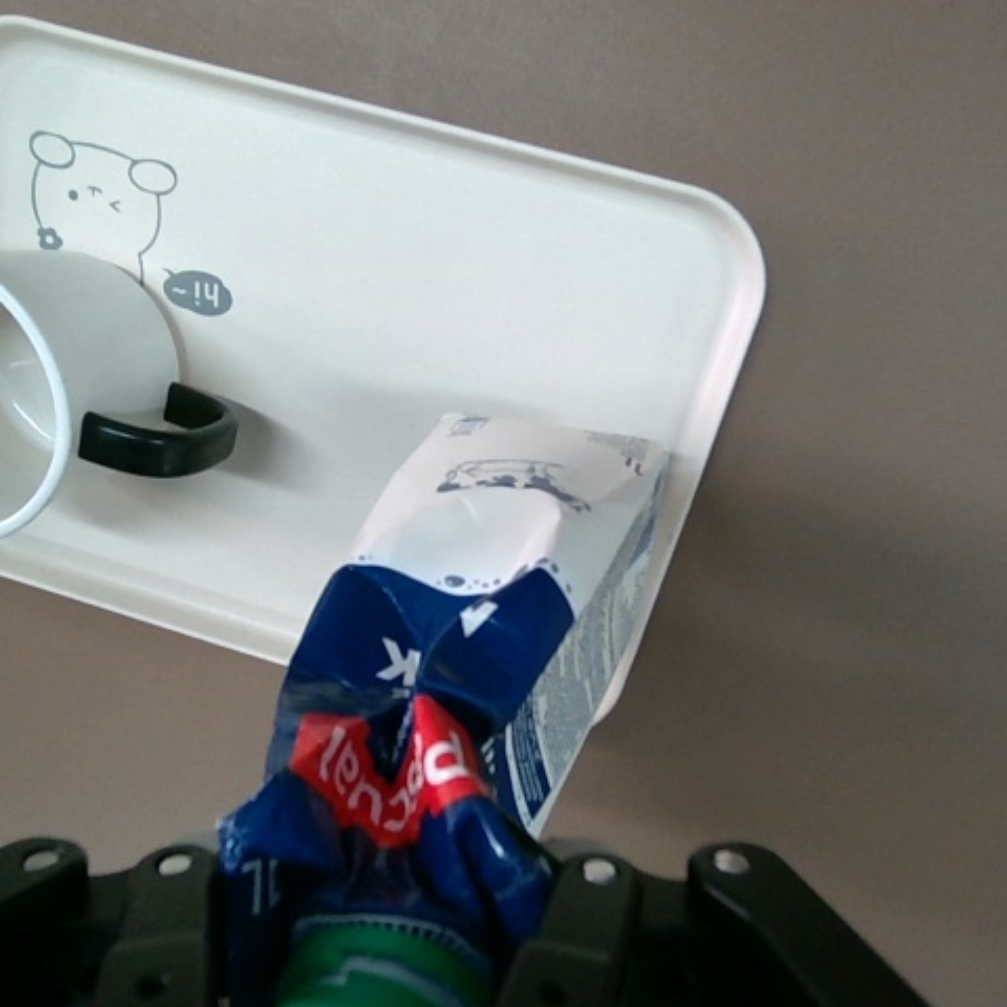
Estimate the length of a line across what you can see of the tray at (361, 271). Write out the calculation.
Real size: about 22.6 cm
Opposite edges: (235, 648), (372, 108)
Size in the image = sqrt((372 - 235)^2 + (648 - 108)^2) = 557 px
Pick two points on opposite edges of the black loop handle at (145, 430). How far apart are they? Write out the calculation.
Real size: about 5.1 cm
Opposite edges: (82, 430), (236, 430)
Size in the image = 236 - 82 = 154 px
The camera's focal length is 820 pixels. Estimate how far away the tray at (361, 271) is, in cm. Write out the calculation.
Depth = focal length * real size / size in the image = 820 * 22.6 / 557 = 33.3 cm
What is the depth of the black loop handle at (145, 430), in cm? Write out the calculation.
Depth = focal length * real size / size in the image = 820 * 5.1 / 154 = 27.2 cm
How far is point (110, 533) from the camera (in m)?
0.356
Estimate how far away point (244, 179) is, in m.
0.301
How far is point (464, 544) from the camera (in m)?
0.193
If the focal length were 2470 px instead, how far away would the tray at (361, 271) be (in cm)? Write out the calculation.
Depth = focal length * real size / size in the image = 2470 * 22.6 / 557 = 100.2 cm
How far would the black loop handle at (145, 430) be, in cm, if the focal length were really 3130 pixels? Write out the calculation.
Depth = focal length * real size / size in the image = 3130 * 5.1 / 154 = 103.7 cm
